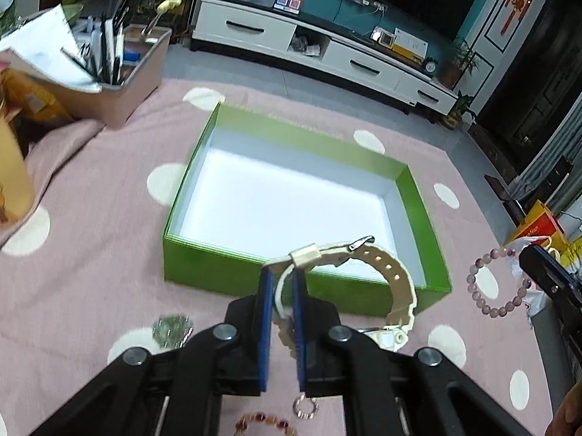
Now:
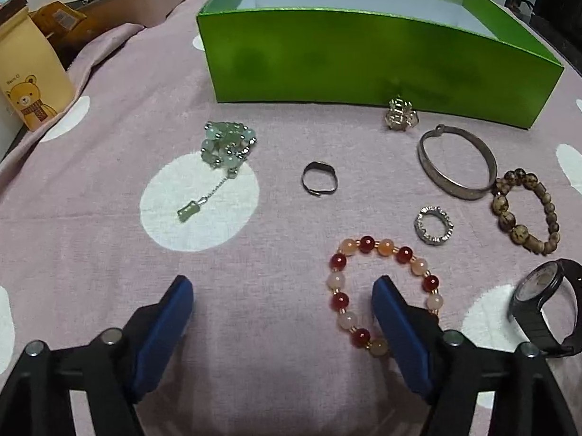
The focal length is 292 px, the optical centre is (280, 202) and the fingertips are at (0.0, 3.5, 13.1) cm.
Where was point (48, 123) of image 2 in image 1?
[9, 230]
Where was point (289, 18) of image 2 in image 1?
[231, 263]
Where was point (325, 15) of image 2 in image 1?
[262, 267]
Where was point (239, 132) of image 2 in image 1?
[182, 327]
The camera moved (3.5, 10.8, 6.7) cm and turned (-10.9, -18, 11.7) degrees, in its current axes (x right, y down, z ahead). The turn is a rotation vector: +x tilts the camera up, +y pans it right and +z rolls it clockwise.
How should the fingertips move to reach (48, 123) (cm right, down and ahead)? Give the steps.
In image 1: (9, 230)
Lens distortion: too large to triangulate
Depth by eye ~ 21.0 cm
Right of the camera ~ -22.8 cm
Down from the camera ~ -7.7 cm
From the fingertips = (right, down, depth) - fingertips = (-22.8, -7.7, 21.0) - (0.0, 3.5, 13.1) = (-22.8, -11.2, 7.9) cm
Would closing now pinch that exact spot? no
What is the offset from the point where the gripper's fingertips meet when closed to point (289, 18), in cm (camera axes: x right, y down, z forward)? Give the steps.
In image 1: (231, 263)
Lens distortion: too large to triangulate
Depth by eye ~ 14.6 cm
Right of the camera ~ 0.5 cm
Down from the camera ~ -10.7 cm
From the fingertips = (right, down, depth) - fingertips = (0.5, -10.7, 14.6) - (0.0, 3.5, 13.1) = (0.5, -14.2, 1.5) cm
Would closing now pinch that exact spot? no
